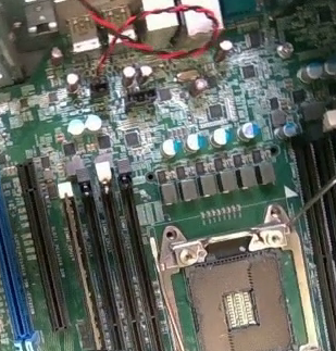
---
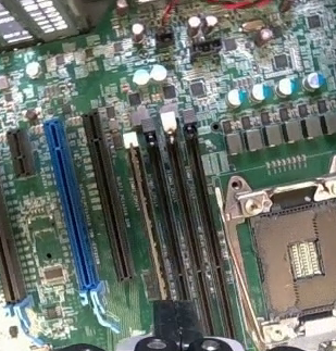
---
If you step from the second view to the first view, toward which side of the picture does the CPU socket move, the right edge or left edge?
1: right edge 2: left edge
2

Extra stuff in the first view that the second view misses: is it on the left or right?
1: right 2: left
1

